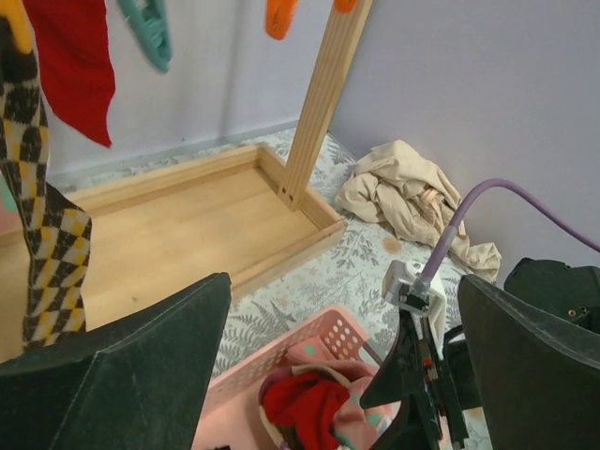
Which horizontal direction in the frame leads the argyle sock located at [2, 69] to the orange clip located at [277, 23]?
1) right
2) left
Answer: 1
To avoid a collision with the red sock located at [68, 21], should the gripper sidestep left or right?
1) right
2) left
Answer: 1
Seen from the camera, does the argyle sock located at [2, 69] have to move closer or farther to get over to the red sock located at [68, 21]?
1) closer
2) farther
Answer: 2
hey, quick one: if someone slid the argyle sock located at [2, 69] over to the orange clip located at [277, 23], would it be getting closer to the camera or farther from it?
1) closer
2) farther
Answer: 2
